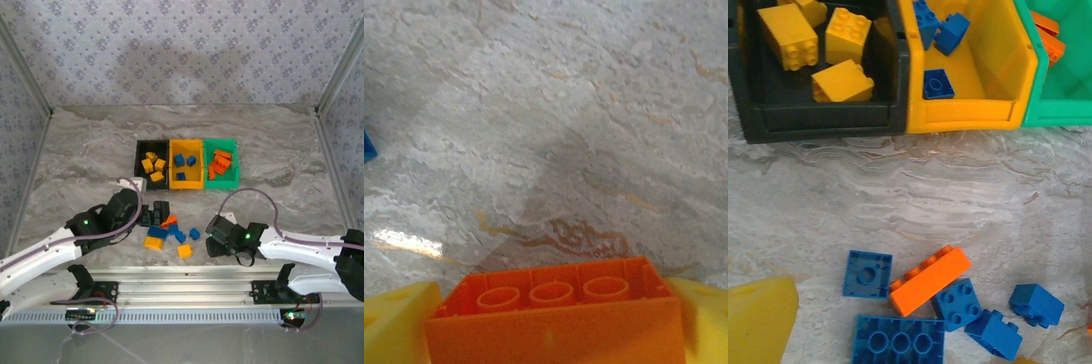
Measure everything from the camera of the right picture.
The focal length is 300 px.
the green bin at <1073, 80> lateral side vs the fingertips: Right.
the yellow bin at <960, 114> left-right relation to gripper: Right.
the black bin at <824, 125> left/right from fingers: Left by 9.3 cm.
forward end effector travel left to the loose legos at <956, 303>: 9.9 cm.
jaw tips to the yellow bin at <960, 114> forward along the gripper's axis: 20.1 cm.
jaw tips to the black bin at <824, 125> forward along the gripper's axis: 15.6 cm.
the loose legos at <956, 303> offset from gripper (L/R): Right by 1.0 cm.
